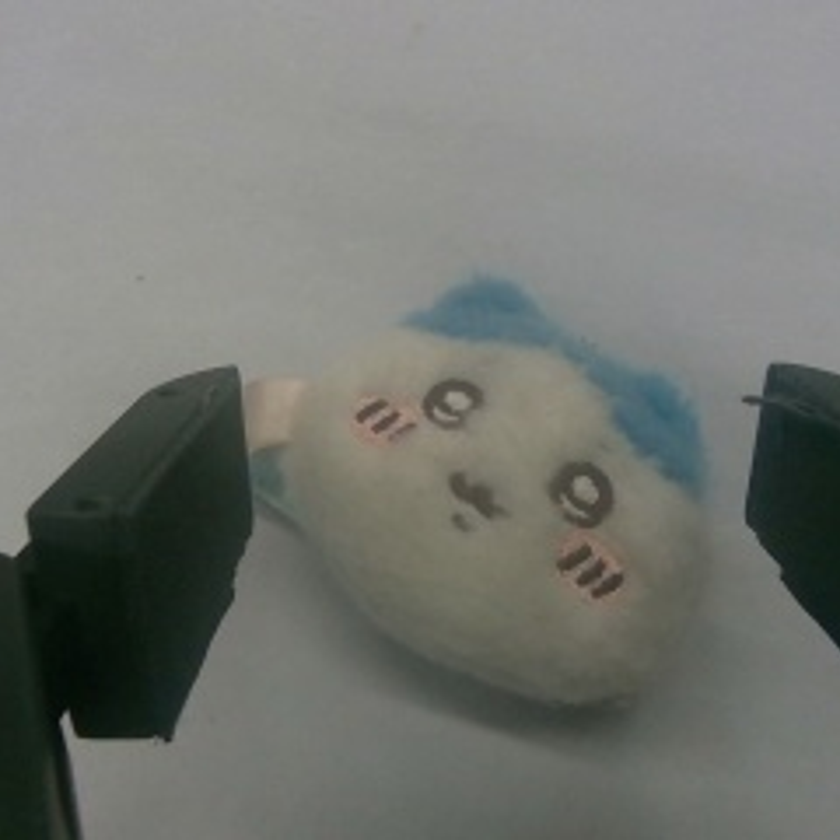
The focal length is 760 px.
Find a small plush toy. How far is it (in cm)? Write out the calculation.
Position in the image: (477, 463)
Opposite edges: (320, 379), (687, 604)
Size in the image = sqrt((687 - 320)^2 + (604 - 379)^2) = 430 px
True size: about 5.9 cm
Distance = focal length * true size / size in the image = 760 * 5.9 / 430 = 10.4 cm
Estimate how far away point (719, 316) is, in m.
0.144
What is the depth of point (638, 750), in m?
0.118
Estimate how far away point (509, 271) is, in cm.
14.7
